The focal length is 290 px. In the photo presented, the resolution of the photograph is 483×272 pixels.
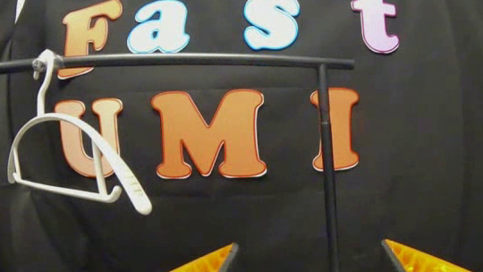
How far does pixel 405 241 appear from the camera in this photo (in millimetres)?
951

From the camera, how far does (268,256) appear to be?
96.5 centimetres

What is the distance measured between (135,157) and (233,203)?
38.6 cm

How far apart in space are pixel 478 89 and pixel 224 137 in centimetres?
103.0

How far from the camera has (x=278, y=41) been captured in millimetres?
940

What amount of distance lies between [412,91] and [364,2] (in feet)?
1.469

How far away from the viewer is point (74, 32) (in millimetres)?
972

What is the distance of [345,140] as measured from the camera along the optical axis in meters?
0.945

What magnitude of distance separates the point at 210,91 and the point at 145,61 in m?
0.599

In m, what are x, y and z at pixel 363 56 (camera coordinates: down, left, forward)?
(-0.330, -0.439, 0.934)

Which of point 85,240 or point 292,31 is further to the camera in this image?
point 85,240

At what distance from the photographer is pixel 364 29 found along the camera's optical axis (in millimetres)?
925

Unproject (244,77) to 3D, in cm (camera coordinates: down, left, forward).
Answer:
(-22.3, -0.7, 94.6)

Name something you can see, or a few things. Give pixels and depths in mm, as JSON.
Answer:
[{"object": "rail", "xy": [133, 60], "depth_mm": 349}]

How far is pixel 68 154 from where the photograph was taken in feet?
3.325

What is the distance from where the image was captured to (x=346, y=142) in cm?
94.6
